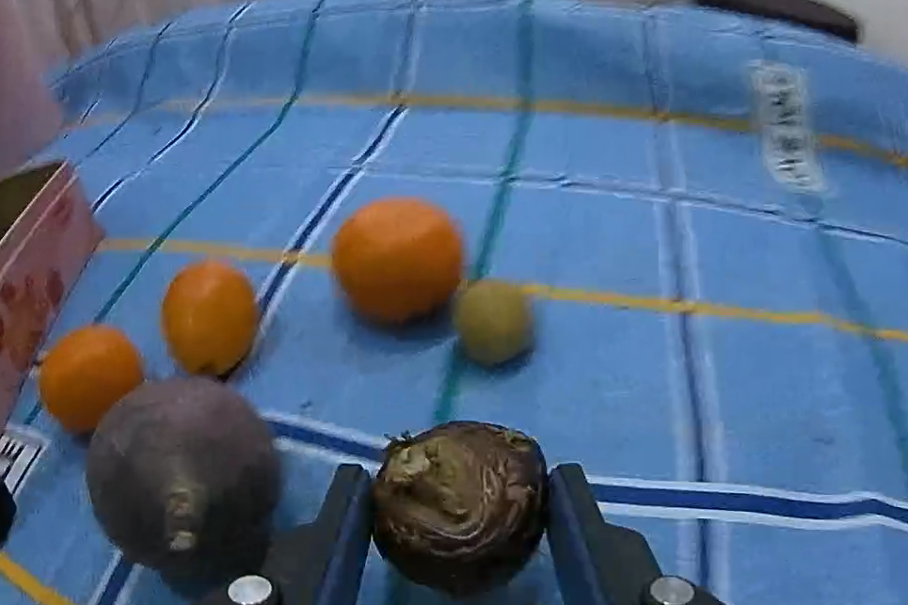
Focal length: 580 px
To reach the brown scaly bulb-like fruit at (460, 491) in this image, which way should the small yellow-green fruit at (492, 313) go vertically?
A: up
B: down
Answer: B
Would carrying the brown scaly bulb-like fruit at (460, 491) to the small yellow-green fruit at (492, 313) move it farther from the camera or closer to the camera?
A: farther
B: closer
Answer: A
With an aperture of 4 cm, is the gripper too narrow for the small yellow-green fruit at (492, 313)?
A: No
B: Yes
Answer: A
